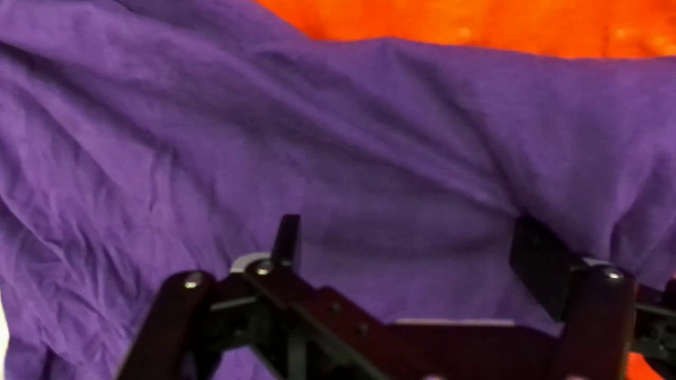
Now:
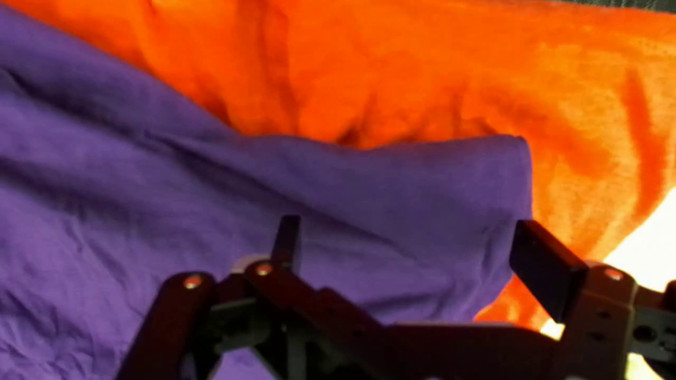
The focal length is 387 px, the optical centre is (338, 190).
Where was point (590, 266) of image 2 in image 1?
on the gripper
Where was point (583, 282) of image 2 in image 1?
on the gripper
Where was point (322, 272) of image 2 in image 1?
hidden
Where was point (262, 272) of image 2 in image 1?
on the gripper
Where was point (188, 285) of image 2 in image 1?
on the gripper
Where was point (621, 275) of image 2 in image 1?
on the gripper
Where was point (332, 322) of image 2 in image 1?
on the gripper
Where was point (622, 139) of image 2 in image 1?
out of view
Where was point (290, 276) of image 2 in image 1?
on the gripper
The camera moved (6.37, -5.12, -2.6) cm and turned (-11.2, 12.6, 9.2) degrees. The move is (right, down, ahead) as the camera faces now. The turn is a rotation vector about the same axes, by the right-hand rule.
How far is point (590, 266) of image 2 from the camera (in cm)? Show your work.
Match in image 1: it moves with the camera, so can't triangulate
Depth ≈ 12.6 cm
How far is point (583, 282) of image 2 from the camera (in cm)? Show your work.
Match in image 1: it moves with the camera, so can't triangulate
Depth ≈ 11.9 cm
